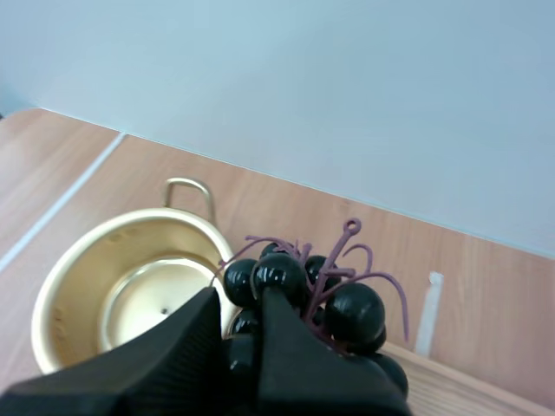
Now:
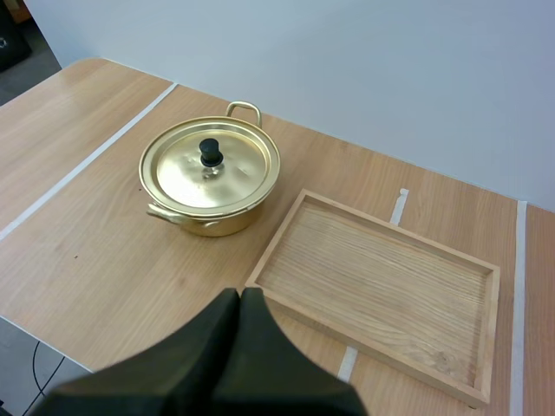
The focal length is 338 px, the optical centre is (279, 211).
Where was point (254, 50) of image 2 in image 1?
[202, 92]
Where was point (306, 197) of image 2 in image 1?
hidden
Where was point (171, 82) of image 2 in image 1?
[118, 132]
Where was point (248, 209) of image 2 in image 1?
hidden
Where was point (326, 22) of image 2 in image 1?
[290, 48]
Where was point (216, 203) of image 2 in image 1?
hidden
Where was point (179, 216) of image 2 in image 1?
out of view
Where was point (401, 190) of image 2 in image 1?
[432, 275]
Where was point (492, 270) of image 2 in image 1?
out of view
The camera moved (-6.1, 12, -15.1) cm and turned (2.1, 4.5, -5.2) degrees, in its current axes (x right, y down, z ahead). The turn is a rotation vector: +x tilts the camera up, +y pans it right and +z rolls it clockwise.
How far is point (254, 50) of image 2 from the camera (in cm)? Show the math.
In image 1: (202, 92)
Lens distortion: small
With the camera's turn undone = (202, 92) rotated by (-2.1, -4.5, 5.2) degrees = (185, 96)
Shift in x = 185 - 254 = -69 px
Pixels from centre = 185 - 279 = -94 px
Depth = (focal length · move right - pixels from centre · move ahead) / shift = (338 · (-6.1) - (-94) · (-15.1)) / (-69) = (-2061.8 - 1419.4) / (-69) = -3481.2 / (-69) = 50.5 cm
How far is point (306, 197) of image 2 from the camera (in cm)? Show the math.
In image 1: hidden, so can't triangulate
Depth by eye ≈ 45.4 cm
